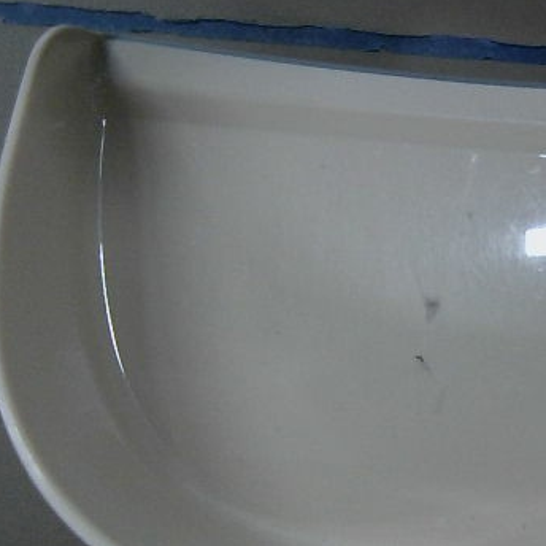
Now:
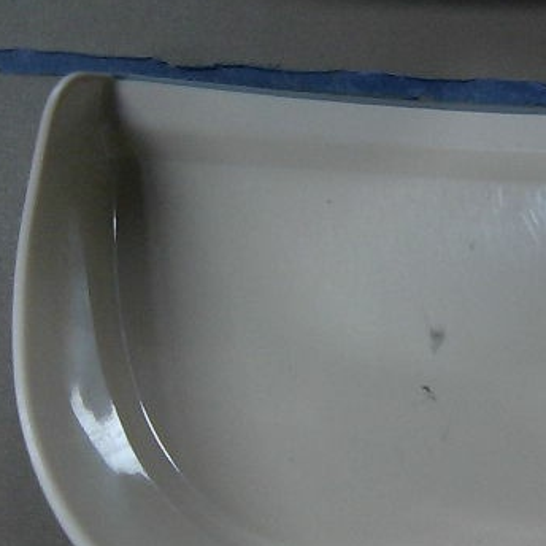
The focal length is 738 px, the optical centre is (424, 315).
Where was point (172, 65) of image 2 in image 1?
[159, 19]
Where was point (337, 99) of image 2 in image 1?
[306, 50]
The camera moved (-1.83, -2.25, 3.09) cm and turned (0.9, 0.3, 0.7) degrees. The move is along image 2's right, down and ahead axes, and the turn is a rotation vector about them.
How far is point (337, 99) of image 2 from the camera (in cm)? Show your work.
In image 1: (306, 50)
Lens distortion: small
Corrected for the turn = (306, 50) rotated by (-0.9, -0.3, -0.7) degrees = (300, 64)
Disparity in x = 300 − 337 = -37 px
Pixels from centre = 300 − 424 = -124 px
Depth = (focal length × move right − pixels from centre × move ahead) / disparity = (738 × (-1.83) − (-124) × 3.09) / (-37) = (-1350.54 − (-383.16)) / (-37) = -967.38 / (-37) = 26.1 cm
